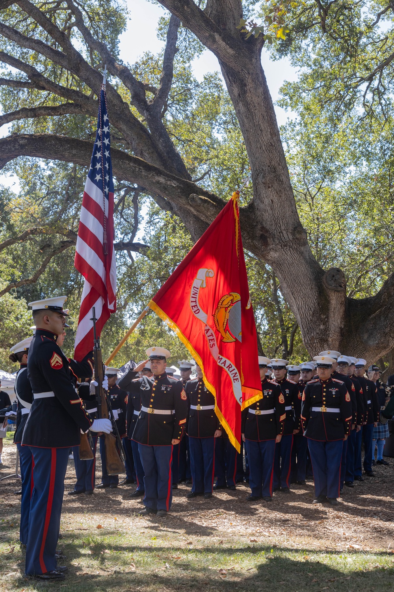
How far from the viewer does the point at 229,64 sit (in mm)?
9914

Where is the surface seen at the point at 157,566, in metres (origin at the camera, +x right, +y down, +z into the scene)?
(-0.34, 2.33, 4.66)

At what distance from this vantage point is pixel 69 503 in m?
7.95

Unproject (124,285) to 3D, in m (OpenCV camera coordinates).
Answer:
(-2.23, -0.31, 16.64)

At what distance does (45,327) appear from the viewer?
4691 mm

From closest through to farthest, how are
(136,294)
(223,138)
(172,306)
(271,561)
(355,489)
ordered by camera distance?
(271,561) < (172,306) < (355,489) < (136,294) < (223,138)

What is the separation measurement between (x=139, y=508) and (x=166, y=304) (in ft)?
11.2

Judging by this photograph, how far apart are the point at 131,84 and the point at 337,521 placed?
10.1 m

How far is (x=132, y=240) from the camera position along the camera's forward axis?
1875cm

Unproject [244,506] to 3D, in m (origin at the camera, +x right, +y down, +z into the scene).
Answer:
(0.69, 3.03, 7.80)

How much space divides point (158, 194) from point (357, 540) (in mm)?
7579

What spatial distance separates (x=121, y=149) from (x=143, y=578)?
14.2 m

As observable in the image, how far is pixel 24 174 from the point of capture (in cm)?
1694

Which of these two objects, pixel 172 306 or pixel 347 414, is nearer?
pixel 172 306

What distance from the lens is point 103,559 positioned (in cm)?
485

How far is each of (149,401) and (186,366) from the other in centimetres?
345

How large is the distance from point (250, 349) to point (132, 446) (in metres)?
3.86

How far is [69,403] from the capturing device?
4.43 meters

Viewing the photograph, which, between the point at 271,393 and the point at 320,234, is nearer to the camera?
the point at 271,393

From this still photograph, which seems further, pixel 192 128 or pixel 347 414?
pixel 192 128

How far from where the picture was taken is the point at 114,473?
16.8 feet

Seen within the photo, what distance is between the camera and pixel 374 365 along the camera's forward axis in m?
12.2

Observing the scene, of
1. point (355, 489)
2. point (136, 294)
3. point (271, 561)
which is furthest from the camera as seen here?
point (136, 294)
